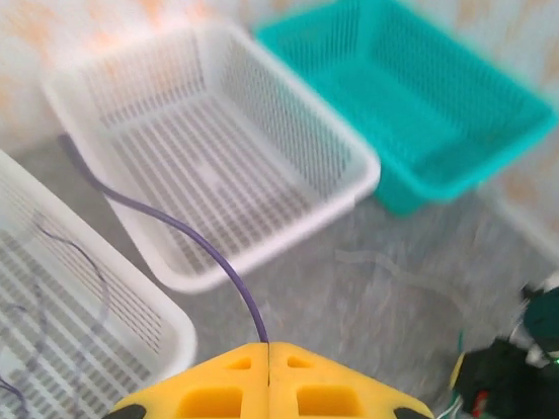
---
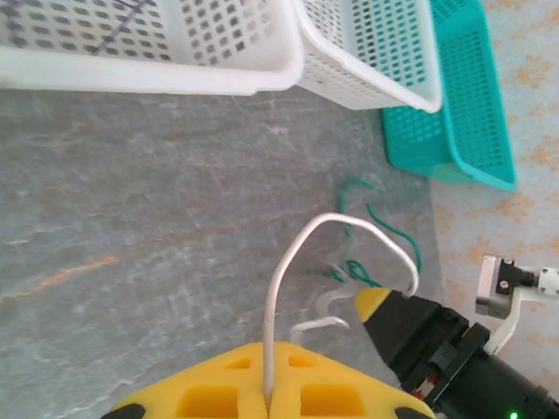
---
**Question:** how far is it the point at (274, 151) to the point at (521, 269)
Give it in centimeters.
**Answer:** 24.1 centimeters.

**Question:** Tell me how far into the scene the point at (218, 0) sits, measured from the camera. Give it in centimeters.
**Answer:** 32.1 centimeters.

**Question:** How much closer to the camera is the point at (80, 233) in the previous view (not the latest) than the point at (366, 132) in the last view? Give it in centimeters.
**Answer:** 20.4 centimeters.

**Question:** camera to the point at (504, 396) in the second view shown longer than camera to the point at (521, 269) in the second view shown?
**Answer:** No.

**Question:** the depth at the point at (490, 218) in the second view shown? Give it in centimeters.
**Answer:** 69.0 centimeters.

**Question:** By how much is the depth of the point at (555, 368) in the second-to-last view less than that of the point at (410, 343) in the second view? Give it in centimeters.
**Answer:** 5.3 centimeters.

